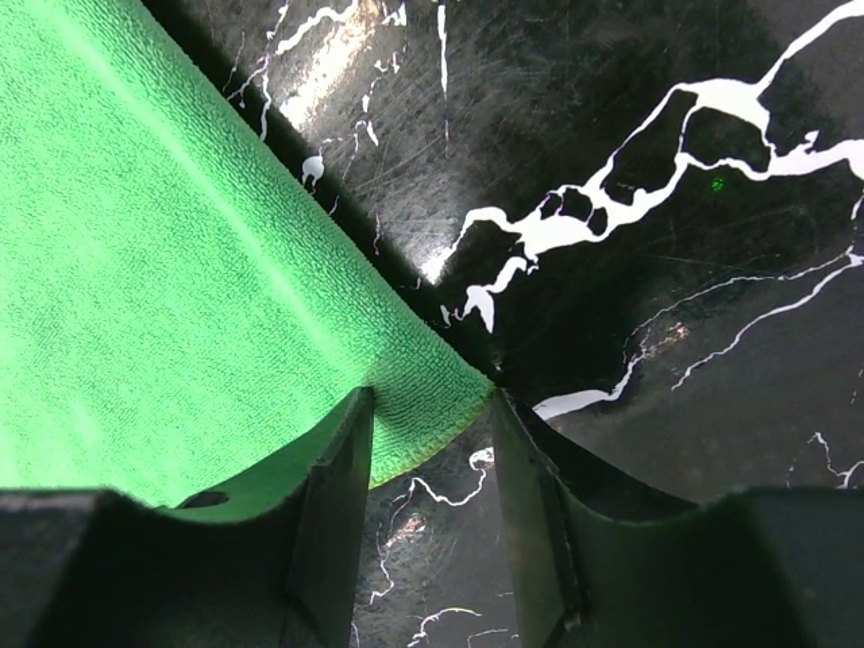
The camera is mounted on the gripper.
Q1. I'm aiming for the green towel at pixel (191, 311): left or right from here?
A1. Left.

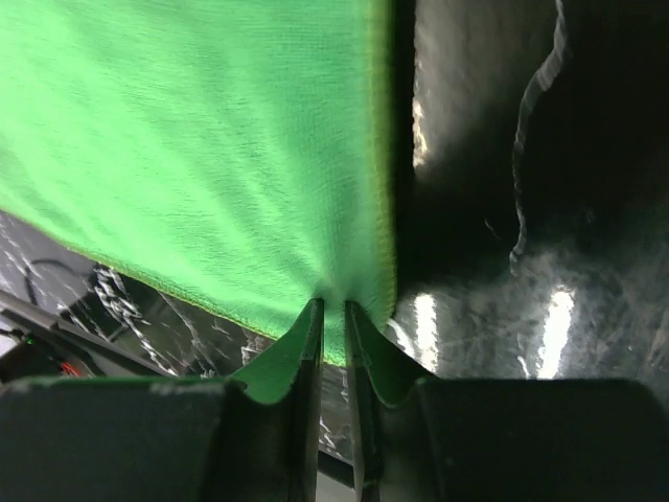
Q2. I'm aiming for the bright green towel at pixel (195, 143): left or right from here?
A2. Left.

